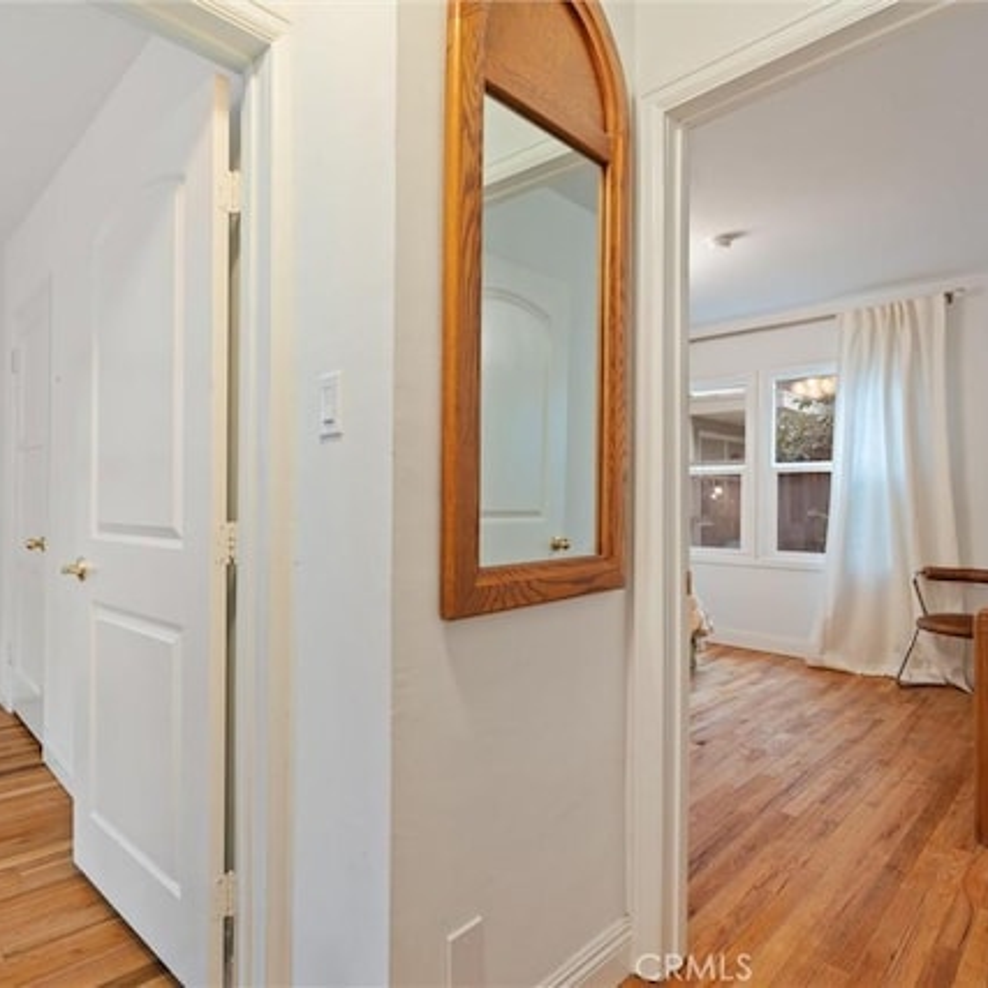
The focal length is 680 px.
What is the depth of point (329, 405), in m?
1.222
